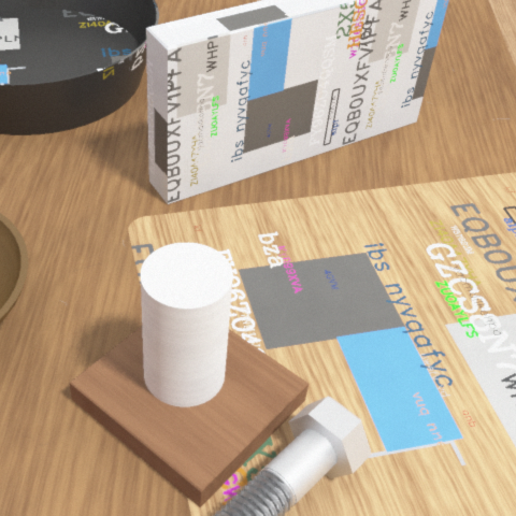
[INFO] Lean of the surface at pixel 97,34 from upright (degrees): 90°
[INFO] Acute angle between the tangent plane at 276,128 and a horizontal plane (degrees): 90°
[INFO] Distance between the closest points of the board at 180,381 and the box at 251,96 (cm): 7 centimetres
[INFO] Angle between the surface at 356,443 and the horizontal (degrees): 60°
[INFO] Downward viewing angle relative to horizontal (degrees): 44°
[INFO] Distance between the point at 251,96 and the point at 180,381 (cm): 15 centimetres
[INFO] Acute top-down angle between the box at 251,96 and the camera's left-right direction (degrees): 32°
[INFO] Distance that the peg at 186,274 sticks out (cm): 5 centimetres
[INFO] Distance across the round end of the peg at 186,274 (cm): 3 centimetres
